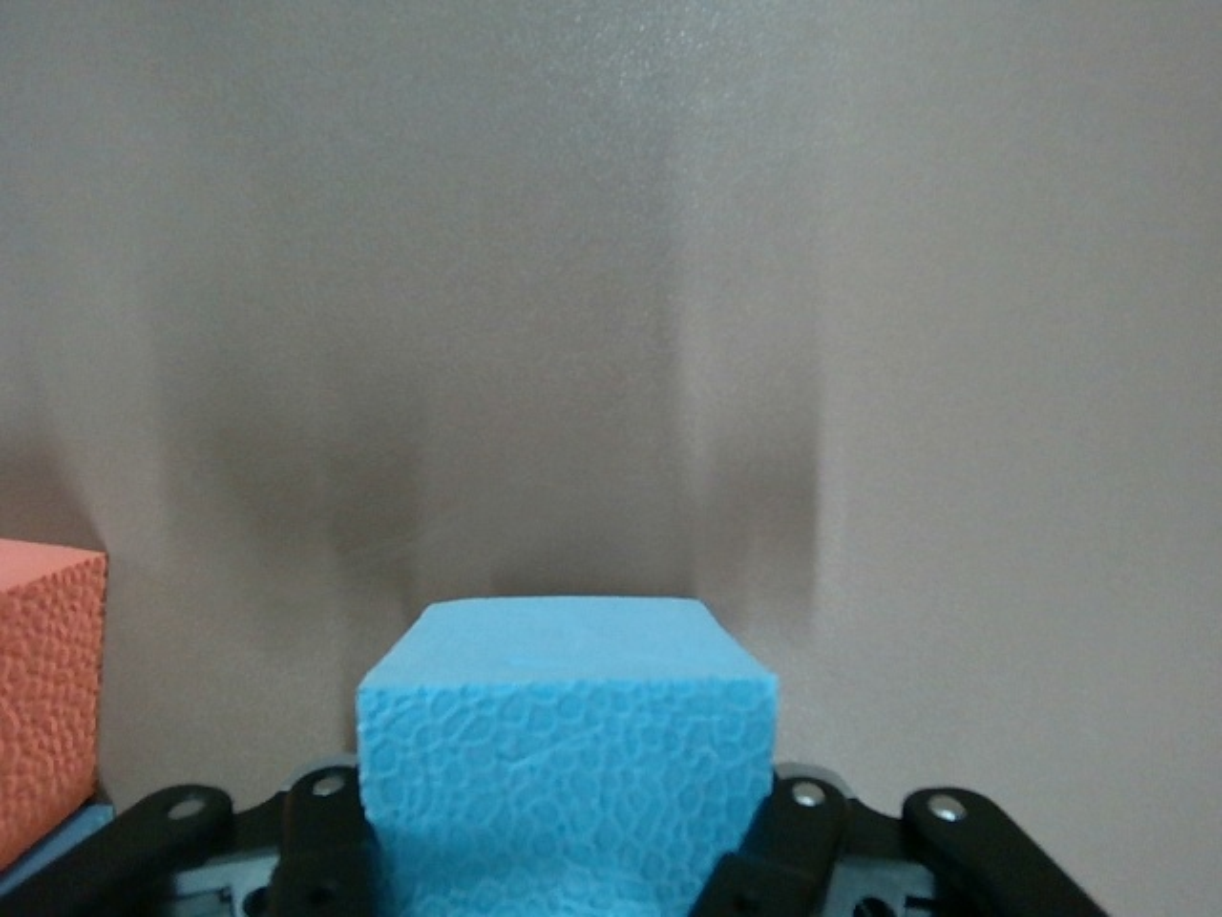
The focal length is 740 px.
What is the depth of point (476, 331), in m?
0.162
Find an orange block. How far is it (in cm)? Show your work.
Location: (52, 587)
Edge pixels: (53, 547), (53, 828)
Span in the image = 828 - 547 = 281 px
Real span: about 6.2 cm
Distance = focal length * real span / span in the image = 740 * 6.2 / 281 = 16.3 cm
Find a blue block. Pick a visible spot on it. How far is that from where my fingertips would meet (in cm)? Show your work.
Where the fingertips would meet: at (570, 746), depth: about 16.4 cm
Blue block: at (566, 753), depth: about 10.3 cm
Forward = object depth - fingertip depth = 10.3 - 16.4 = -6.1 cm
Right of the fingertips: about 0.3 cm
Down from the fingertips: about -2.2 cm
Total distance = sqrt(forward^2 + right^2 + down^2) = sqrt((-6.1)^2 + 0.3^2 + (-2.2)^2) = 6.5 cm
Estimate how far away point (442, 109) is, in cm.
15.5
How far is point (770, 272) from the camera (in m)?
0.161
